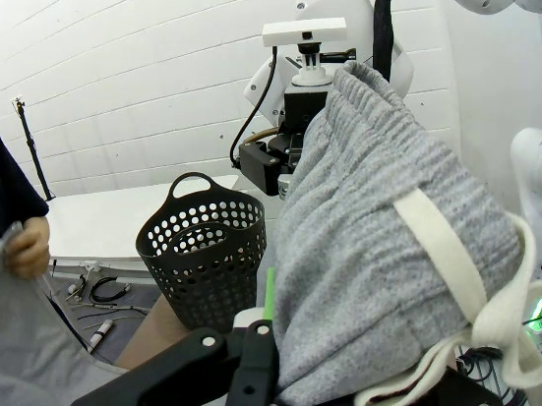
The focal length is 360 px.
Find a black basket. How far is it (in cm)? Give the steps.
Location: (216, 216)
Endpoints: (176, 314), (232, 190)
Apparent span = sqrt((232 - 176)^2 + (314 - 190)^2) = 136 px
True span ≈ 25.7 cm
Depth = focal length * true span / apparent span = 360 * 25.7 / 136 = 68.0 cm
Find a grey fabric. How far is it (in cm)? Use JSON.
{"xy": [5, 349], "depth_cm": 43.6}
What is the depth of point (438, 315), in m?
0.066
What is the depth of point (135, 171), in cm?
195.7
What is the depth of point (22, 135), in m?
2.102
